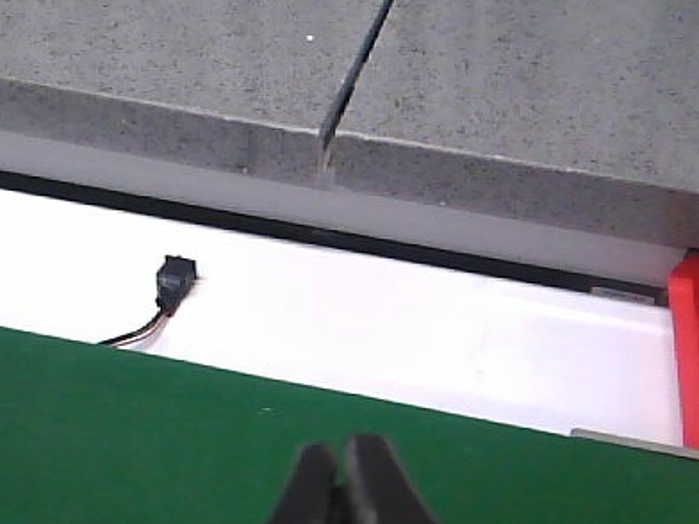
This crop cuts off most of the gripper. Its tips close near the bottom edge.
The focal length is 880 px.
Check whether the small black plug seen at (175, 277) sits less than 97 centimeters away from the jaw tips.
yes
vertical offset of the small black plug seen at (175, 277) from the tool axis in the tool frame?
down 12.0 centimeters
